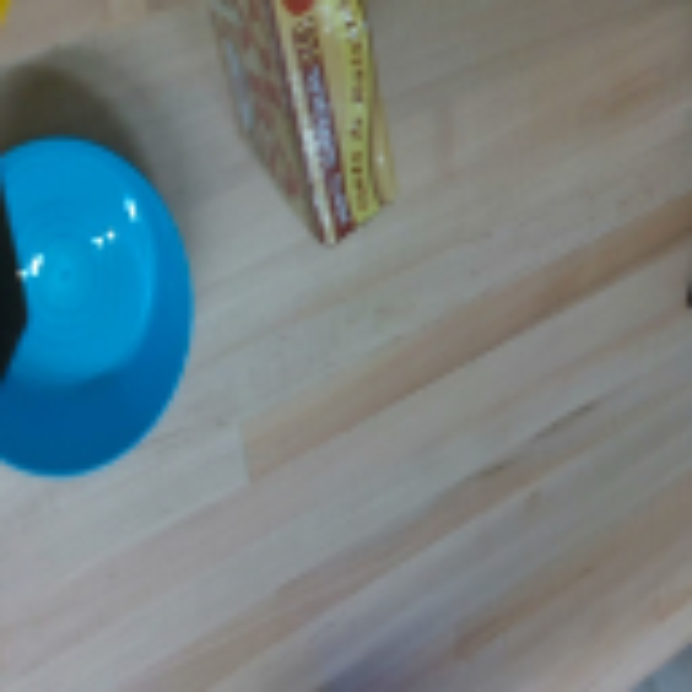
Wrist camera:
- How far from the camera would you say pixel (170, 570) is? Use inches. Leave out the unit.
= 18.0
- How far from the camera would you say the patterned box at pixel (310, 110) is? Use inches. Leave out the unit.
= 11.1
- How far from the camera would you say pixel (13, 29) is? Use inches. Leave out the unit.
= 13.5
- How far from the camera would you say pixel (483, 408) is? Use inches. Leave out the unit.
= 20.6
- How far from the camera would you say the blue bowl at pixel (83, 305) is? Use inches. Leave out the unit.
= 16.0
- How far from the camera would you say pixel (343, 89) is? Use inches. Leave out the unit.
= 11.1
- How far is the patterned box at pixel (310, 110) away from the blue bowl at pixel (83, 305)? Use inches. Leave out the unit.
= 7.8
